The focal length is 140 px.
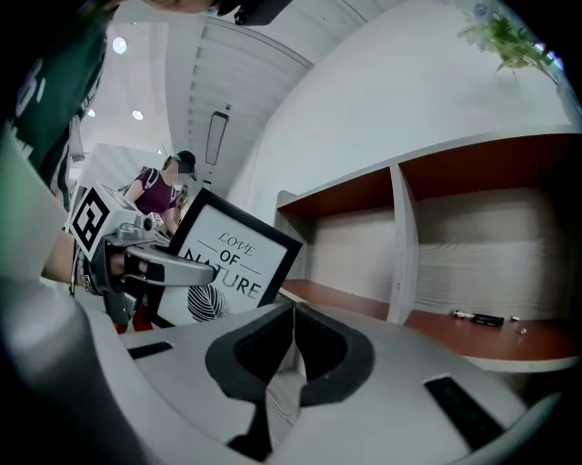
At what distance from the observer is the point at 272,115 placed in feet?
5.621

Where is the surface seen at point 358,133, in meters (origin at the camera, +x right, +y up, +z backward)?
(0.240, 0.353, -0.404)

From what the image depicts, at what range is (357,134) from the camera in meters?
0.407

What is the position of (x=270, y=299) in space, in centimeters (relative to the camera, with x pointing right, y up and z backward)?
(-3.0, -9.5, -17.9)

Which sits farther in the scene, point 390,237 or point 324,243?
point 324,243

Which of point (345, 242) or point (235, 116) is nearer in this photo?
point (345, 242)

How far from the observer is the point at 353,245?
345mm

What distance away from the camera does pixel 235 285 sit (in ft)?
0.549

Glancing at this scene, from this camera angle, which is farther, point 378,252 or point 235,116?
point 235,116

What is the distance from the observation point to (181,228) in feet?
0.515

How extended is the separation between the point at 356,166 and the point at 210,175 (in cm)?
487.5

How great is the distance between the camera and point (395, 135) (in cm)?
29.0

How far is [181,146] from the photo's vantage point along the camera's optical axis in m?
2.517

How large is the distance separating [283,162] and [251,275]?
0.927 meters

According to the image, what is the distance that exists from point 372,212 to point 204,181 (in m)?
5.367

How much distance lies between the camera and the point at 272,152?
120.0cm

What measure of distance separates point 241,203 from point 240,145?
1654mm

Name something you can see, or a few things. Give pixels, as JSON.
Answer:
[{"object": "black pen", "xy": [476, 318]}]
